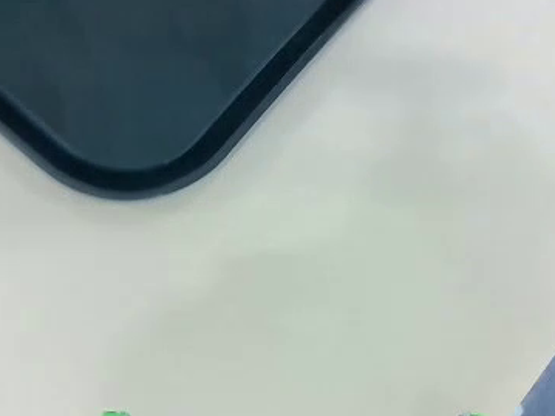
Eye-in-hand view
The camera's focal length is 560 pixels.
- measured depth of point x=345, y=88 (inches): 11.7
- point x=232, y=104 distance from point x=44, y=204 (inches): 4.1
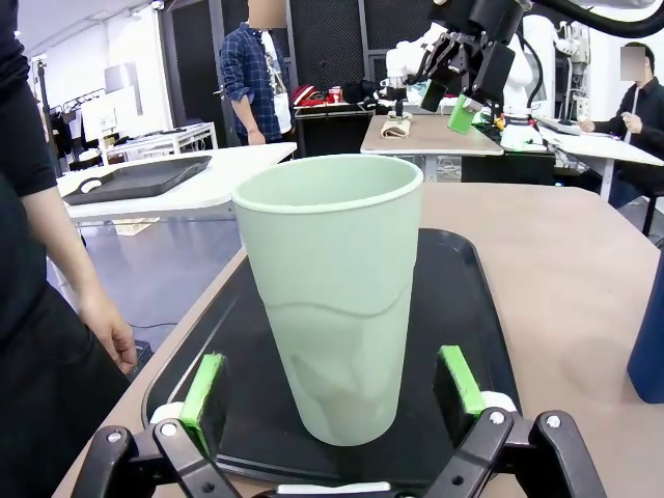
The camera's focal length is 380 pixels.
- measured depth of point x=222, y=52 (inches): 67.7
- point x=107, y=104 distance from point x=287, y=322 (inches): 172.7
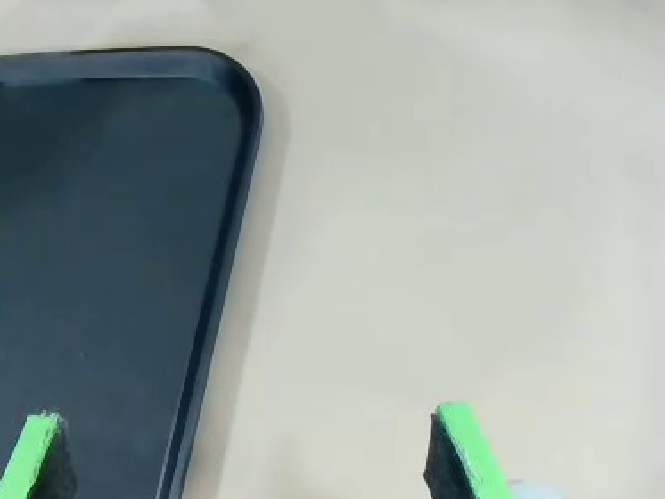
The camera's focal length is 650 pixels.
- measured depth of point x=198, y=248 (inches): 13.2
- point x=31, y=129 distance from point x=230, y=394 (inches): 8.8
